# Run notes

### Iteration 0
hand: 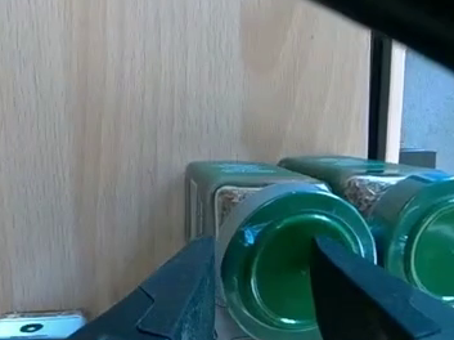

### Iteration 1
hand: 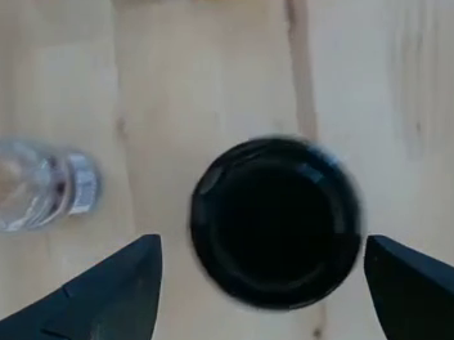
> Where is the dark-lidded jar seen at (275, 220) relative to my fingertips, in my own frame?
Right: 0.2 cm; up: 1.0 cm; back: 0.2 cm.
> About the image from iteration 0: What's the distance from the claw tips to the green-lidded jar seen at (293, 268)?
0.8 cm.
